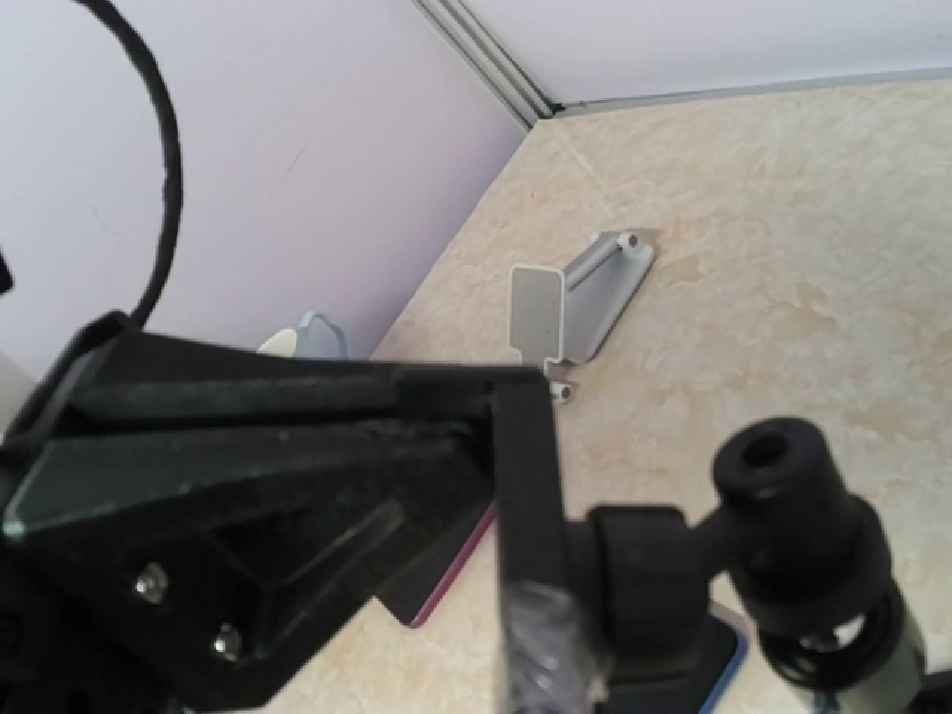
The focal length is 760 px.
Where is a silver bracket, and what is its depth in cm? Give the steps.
Pixel: (554, 305)
Endpoints: (513, 267), (613, 327)
Apparent size = √((613 − 513)² + (327 − 267)²) = 117 px
Physical size ≈ 8.6 cm
Depth = focal length × physical size / apparent size = 760 × 8.6 / 117 = 55.9 cm
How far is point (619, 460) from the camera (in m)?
0.478
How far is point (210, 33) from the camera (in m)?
0.683
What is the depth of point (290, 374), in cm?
13.3
